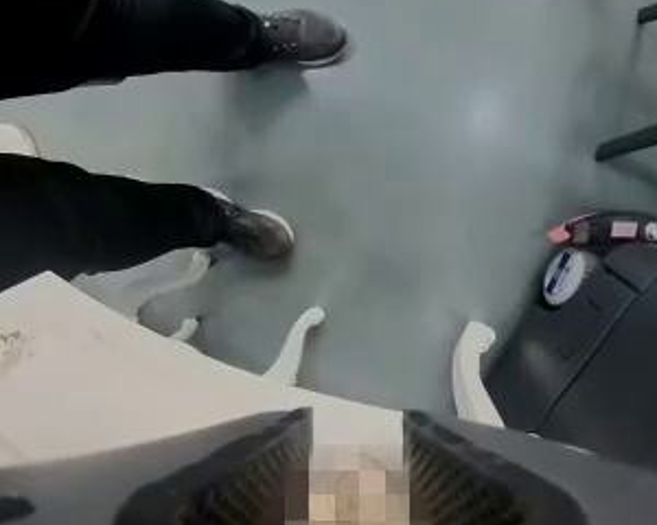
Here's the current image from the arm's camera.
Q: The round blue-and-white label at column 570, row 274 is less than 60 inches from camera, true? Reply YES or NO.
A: YES
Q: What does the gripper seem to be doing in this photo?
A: Hovering near a white table
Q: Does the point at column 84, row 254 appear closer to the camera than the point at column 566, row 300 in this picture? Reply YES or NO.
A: YES
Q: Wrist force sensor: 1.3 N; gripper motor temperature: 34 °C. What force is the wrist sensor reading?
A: The wrist force sensor reads 1.3 N.
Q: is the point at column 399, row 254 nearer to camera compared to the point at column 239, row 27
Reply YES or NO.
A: NO
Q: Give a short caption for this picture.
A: Looking down past a gripper at the floor
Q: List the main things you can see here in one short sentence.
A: There are two legs in black trousers and shoes, a white table with curved legs, a dark container with a round label, and part of a gripper on a grey floor.
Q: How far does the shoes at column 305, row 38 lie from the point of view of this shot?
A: It's about 23.4 inches away.
